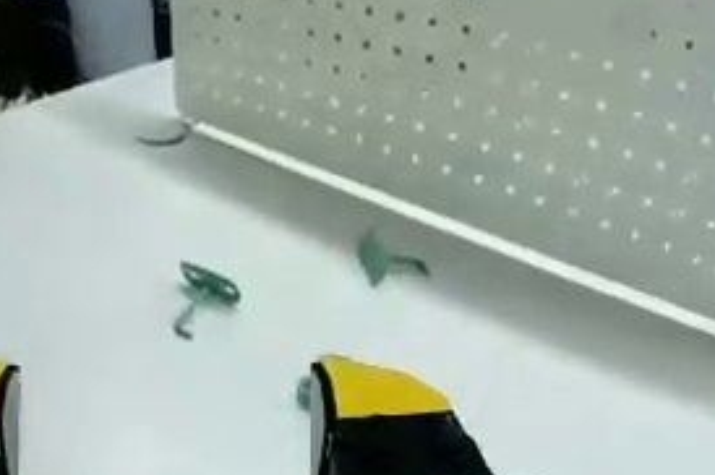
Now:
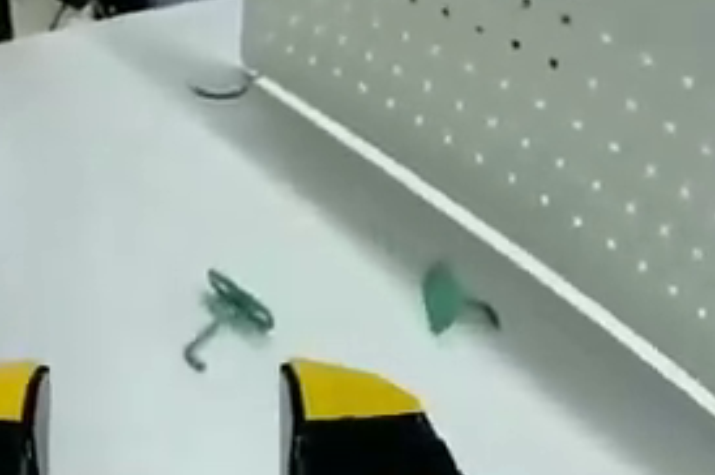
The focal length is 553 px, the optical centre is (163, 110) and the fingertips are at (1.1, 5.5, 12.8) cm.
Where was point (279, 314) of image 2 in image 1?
[242, 288]
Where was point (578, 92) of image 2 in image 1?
[482, 85]
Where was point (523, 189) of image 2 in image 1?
[457, 175]
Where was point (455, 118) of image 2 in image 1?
[387, 129]
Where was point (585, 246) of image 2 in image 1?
[517, 207]
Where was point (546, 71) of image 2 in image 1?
[451, 74]
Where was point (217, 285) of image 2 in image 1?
[189, 274]
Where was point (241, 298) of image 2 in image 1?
[211, 280]
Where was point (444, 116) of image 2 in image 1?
[377, 129]
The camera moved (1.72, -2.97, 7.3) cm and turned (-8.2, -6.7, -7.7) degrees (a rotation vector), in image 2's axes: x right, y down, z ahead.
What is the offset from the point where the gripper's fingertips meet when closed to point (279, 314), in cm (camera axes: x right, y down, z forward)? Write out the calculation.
Match in image 1: (242, 288)
Lens distortion: large, but it has little effect on this depth
With the camera's turn undone = (242, 288) rotated by (8.2, 6.7, 7.7) degrees = (286, 220)
Disparity in y = 220 - 314 = -94 px
Pixels from centre = 220 - 110 = 110 px
Depth = (focal length × move down - pixels from centre × move ahead) / disparity = (553 × (-2.97) - 110 × 7.3) / (-94) = (-1642.41 - 803) / (-94) = -2445.41 / (-94) = 26.0 cm
Right of the camera ≈ 5.8 cm
Down from the camera ≈ 10.3 cm
From the fingertips = (right, down, depth) - fingertips = (5.8, 10.3, 26.0) - (1.1, 5.5, 12.8) = (4.7, 4.8, 13.2) cm
Between the fingers? no
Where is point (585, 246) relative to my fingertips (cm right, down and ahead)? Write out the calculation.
Match in image 1: (517, 207)
Lens distortion: too large to triangulate
Depth ≈ 24.4 cm
Right of the camera ≈ 24.5 cm
Down from the camera ≈ 7.9 cm
From the fingertips = (right, down, depth) - fingertips = (24.5, 7.9, 24.4) - (1.1, 5.5, 12.8) = (23.4, 2.4, 11.6) cm
Between the fingers? no
